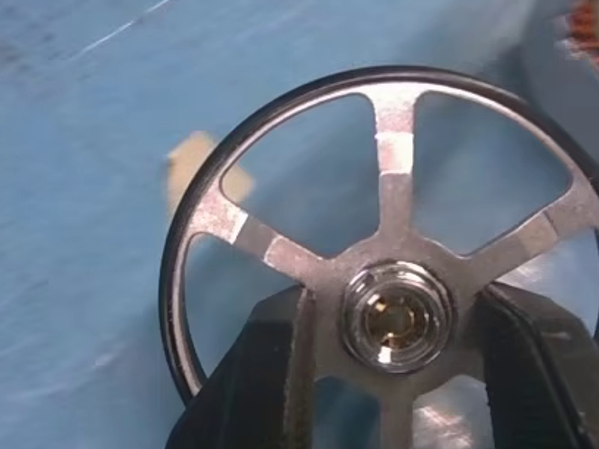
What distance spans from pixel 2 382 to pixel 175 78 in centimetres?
9.7

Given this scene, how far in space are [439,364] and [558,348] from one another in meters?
0.028

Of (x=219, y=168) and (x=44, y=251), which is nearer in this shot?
(x=219, y=168)

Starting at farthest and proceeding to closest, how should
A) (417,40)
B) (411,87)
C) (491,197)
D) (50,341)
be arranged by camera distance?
(417,40) → (491,197) → (50,341) → (411,87)

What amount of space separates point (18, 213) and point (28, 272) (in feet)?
0.059

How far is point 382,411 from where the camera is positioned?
0.315 ft

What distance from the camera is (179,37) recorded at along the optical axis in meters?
0.187

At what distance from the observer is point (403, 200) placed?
0.094 m

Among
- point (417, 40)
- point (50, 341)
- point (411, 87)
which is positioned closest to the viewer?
point (411, 87)

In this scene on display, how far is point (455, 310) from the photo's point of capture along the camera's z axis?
3.68 inches

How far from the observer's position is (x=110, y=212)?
15.4 centimetres

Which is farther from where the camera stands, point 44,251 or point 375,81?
point 44,251

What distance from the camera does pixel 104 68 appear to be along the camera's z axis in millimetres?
179

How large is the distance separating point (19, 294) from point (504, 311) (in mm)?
114

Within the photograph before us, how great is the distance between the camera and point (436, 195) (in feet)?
0.532

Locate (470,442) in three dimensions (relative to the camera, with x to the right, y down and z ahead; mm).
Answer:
(39, 50, 128)

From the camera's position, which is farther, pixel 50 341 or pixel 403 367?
pixel 50 341

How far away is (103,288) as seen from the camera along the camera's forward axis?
0.470 ft

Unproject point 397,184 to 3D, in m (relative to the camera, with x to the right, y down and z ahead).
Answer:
(0.016, -0.006, 0.094)

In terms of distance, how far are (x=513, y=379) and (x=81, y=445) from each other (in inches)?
3.74

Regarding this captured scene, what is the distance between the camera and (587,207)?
0.092m

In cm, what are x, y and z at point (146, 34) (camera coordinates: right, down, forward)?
(-4.8, -5.9, 18.7)

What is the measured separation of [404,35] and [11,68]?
123 mm
